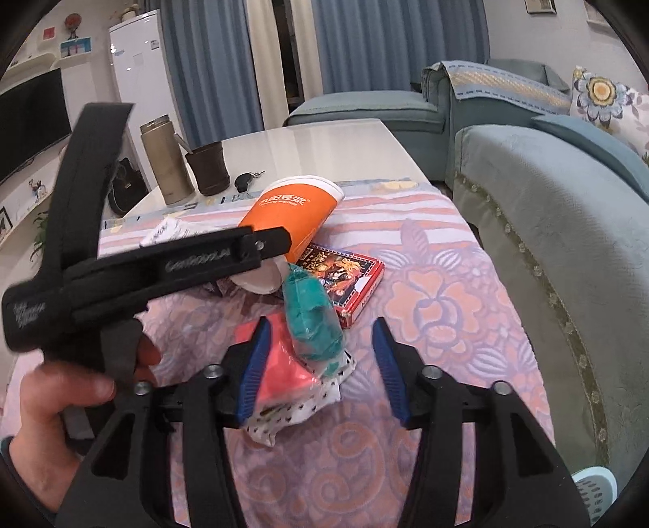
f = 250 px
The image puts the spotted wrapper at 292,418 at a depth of 11.8 cm.
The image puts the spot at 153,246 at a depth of 7.5 cm.
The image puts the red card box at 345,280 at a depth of 19.1 cm.
